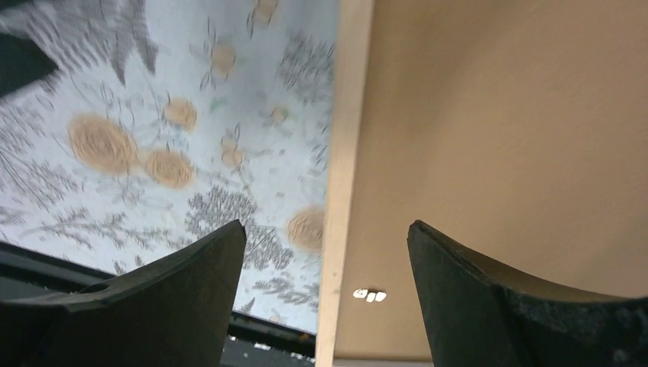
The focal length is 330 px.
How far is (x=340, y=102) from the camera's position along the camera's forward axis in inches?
7.19

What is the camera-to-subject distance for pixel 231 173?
212 millimetres

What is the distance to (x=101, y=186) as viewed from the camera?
21.8 centimetres

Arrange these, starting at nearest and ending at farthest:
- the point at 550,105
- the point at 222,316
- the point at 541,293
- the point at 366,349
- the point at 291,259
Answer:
1. the point at 541,293
2. the point at 222,316
3. the point at 550,105
4. the point at 291,259
5. the point at 366,349

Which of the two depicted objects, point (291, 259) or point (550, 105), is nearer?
point (550, 105)

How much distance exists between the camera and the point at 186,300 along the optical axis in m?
0.09

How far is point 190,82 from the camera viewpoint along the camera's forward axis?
0.18 meters

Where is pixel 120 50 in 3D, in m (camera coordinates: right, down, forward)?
(-0.110, -0.073, 0.174)

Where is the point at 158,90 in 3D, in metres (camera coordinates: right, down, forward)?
(-0.095, -0.054, 0.185)

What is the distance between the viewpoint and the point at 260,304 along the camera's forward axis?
0.28m

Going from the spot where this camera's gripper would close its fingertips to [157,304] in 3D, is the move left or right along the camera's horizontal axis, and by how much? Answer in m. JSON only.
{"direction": "left", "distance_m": 0.037}

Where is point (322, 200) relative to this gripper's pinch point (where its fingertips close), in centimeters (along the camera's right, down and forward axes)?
(-0.3, -0.9, 7.3)

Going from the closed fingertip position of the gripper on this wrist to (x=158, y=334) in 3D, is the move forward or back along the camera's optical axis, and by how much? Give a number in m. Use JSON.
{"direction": "back", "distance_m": 0.075}

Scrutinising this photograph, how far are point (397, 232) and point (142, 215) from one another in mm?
177

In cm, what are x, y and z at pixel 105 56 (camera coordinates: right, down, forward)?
(-11.9, -7.0, 17.5)

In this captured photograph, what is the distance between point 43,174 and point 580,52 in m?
0.32

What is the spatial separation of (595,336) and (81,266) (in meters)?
0.31

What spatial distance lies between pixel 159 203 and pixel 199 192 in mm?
31

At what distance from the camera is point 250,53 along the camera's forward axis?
0.17m

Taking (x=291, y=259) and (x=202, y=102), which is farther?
(x=291, y=259)

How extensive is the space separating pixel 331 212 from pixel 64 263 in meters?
0.22

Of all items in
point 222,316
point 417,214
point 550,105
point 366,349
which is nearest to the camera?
point 222,316

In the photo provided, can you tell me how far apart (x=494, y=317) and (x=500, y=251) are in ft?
0.60

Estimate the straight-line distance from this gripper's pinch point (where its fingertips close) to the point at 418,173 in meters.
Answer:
0.08

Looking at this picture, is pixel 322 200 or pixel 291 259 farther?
pixel 291 259

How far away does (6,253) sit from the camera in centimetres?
24.9

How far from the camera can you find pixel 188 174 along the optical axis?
0.21 m
